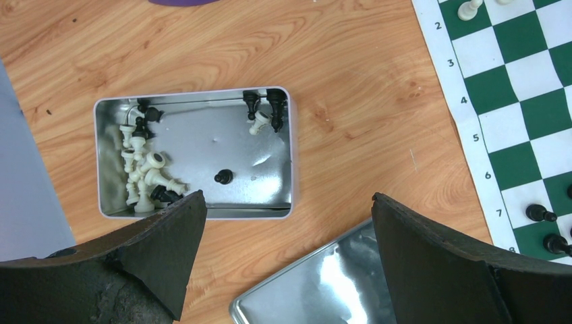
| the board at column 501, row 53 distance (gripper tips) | 26 cm |
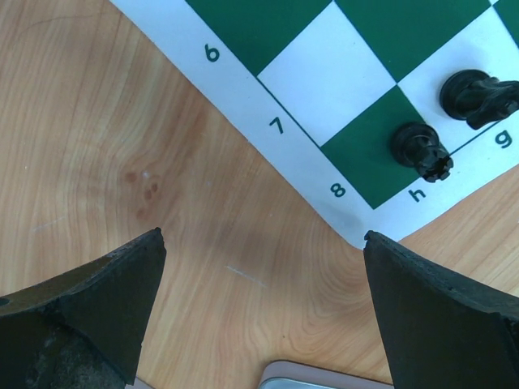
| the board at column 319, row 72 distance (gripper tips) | 7 cm |
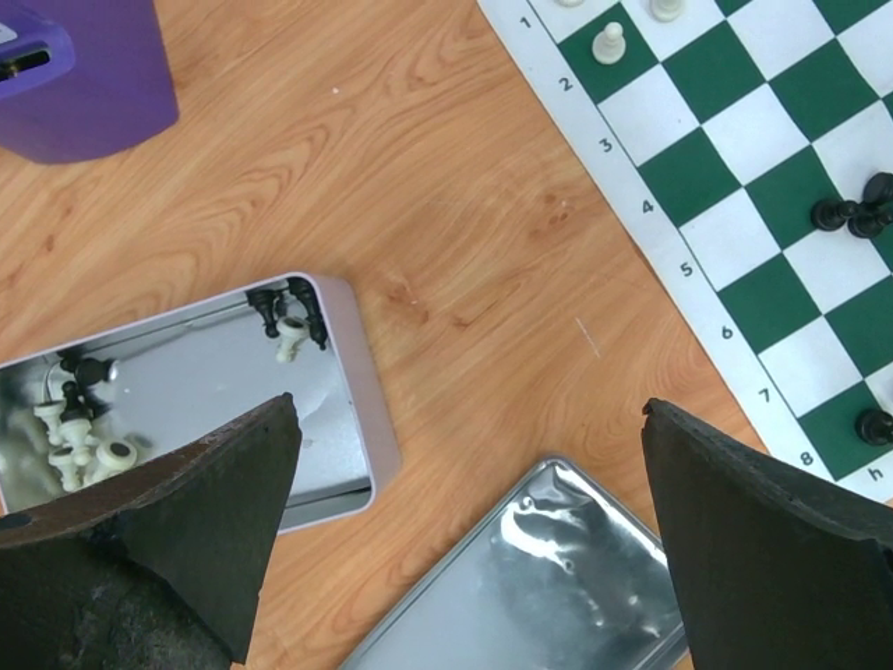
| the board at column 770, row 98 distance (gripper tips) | 24 cm |
